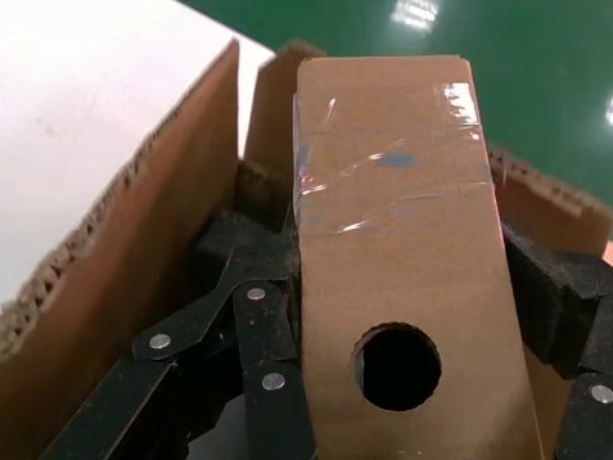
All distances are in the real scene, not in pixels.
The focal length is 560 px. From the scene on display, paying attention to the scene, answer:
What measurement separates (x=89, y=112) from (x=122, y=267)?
0.780 feet

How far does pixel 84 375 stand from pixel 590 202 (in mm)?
354

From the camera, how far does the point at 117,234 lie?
12.79 inches

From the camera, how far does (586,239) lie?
375 mm

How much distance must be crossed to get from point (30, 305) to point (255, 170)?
25.3cm

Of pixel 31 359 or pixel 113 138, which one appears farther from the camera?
pixel 113 138

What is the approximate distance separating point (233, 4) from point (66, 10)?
175 mm

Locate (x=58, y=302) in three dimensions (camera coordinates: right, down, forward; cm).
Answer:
(-12.3, 3.6, 29.5)

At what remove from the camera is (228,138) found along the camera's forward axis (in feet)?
1.417

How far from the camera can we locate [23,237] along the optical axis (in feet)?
1.608

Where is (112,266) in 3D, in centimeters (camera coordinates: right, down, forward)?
(-11.2, 2.1, 33.9)

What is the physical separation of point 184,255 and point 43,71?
23.0cm

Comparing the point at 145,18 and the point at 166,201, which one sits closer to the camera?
the point at 166,201

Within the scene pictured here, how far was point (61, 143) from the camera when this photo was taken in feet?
1.709

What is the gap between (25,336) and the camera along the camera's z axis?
0.914 feet

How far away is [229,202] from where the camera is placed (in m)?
0.538

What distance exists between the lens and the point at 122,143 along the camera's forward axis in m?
0.529

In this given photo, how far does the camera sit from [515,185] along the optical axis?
36.6 cm

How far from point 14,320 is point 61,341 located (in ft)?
0.159

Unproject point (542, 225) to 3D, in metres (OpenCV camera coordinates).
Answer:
(0.167, -0.003, 0.382)
